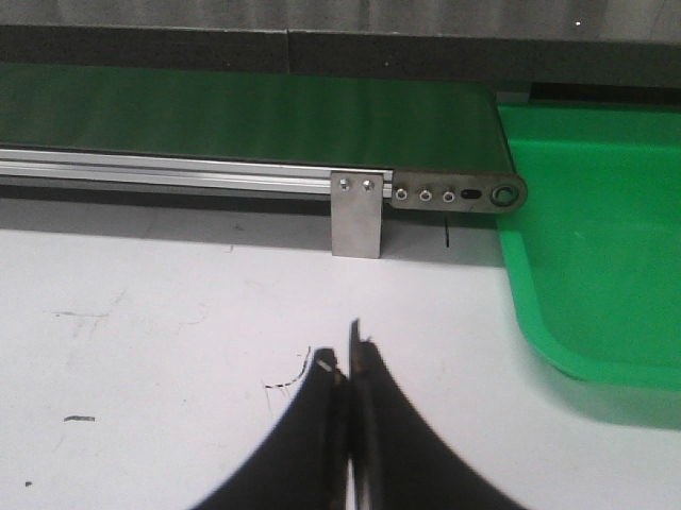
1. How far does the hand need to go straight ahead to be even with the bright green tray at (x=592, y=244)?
roughly 25.4 centimetres
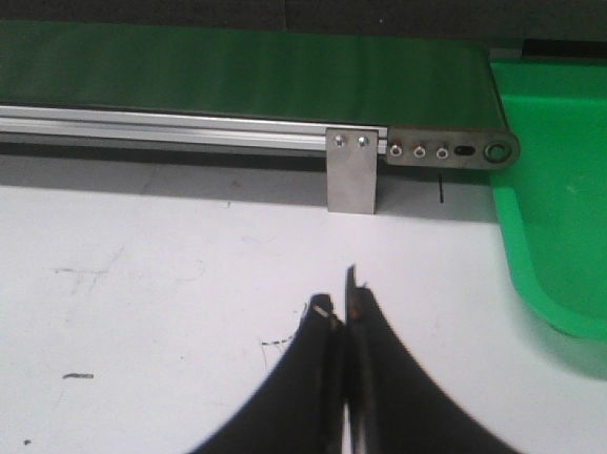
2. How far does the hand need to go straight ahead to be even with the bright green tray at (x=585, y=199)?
roughly 25.4 centimetres
